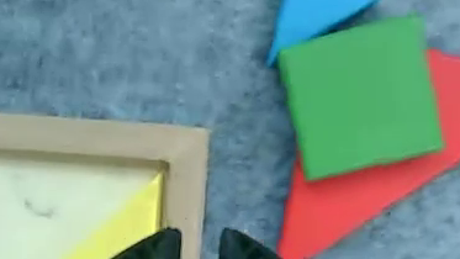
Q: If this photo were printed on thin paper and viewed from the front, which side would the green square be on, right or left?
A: right
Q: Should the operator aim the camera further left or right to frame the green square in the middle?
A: right
